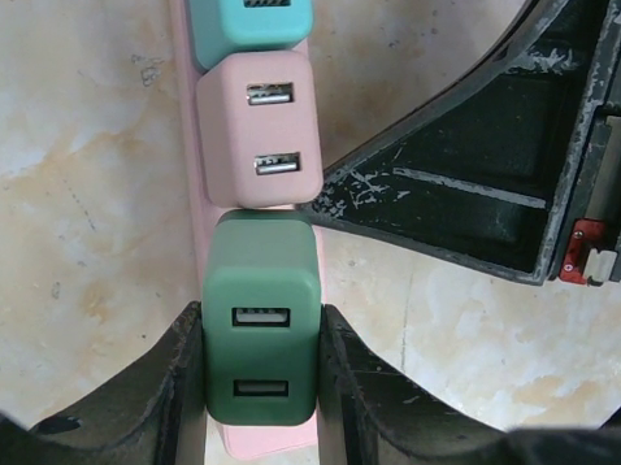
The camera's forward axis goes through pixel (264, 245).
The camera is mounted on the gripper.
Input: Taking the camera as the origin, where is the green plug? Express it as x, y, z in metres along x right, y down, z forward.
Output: [-0.001, 0.011, 0.118]
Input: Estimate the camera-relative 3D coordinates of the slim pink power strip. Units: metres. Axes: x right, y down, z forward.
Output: [-0.004, 0.071, 0.200]
